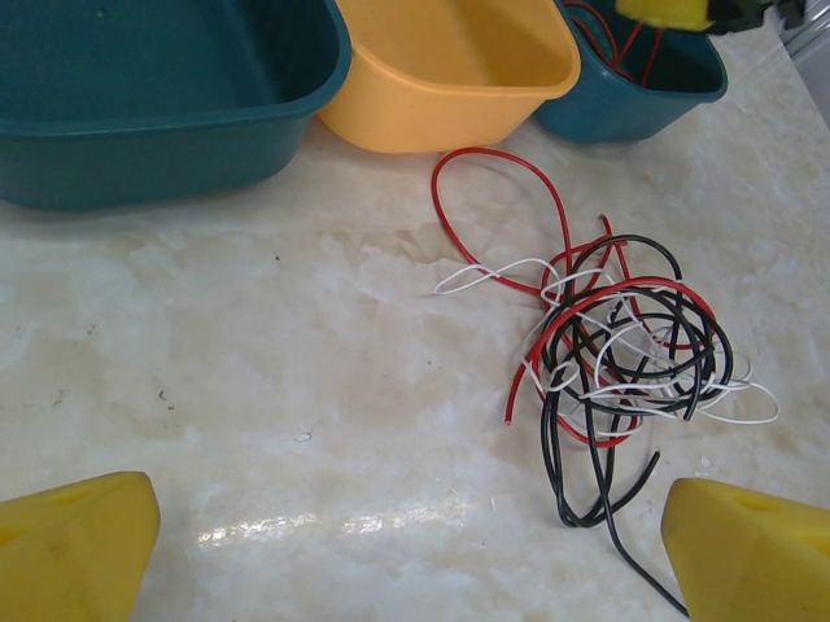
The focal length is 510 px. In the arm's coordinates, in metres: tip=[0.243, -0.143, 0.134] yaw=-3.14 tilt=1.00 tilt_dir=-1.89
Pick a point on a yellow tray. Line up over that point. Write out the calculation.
Yellow tray: at (448, 74)
Going straight down, the gripper lands at: (268, 536)
Offset right in the image ≈ 0.079 m
Offset up in the image ≈ 0.287 m
Image right, in the arm's axes = (cos(yaw), sin(yaw)) = (cos(-3.14), sin(-3.14)) = (-1.000, -0.002)
Image up, in the arm's axes = (-sin(yaw), cos(yaw)) = (0.002, -1.000)
Move = offset right · image right + offset up · image up = 0.079 · (-1.000, -0.002) + 0.287 · (0.002, -1.000) = (-0.078, -0.287) m
New position = tip + move = (0.243, -0.143) + (-0.078, -0.287) = (0.165, -0.430) m
Distance to move = √((-0.078)² + (-0.287)²) = 0.297 m
Lined up to begin with (within 0.02 m)? 0.297 ≥ 0.02, so no
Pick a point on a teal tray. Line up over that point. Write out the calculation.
Teal tray: at (148, 100)
Going straight down, the gripper lands at: (268, 536)
Offset right in the image ≈ -0.083 m
Offset up in the image ≈ 0.186 m
Image right, in the arm's axes = (cos(yaw), sin(yaw)) = (cos(-3.14), sin(-3.14)) = (-1.000, -0.002)
Image up, in the arm's axes = (-sin(yaw), cos(yaw)) = (0.002, -1.000)
Move = offset right · image right + offset up · image up = -0.083 · (-1.000, -0.002) + 0.186 · (0.002, -1.000) = (0.083, -0.186) m
New position = tip + move = (0.243, -0.143) + (0.083, -0.186) = (0.326, -0.329) m
Distance to move = √(0.083² + (-0.186)²) = 0.204 m
Lined up to begin with (within 0.02 m)? 0.204 ≥ 0.02, so no
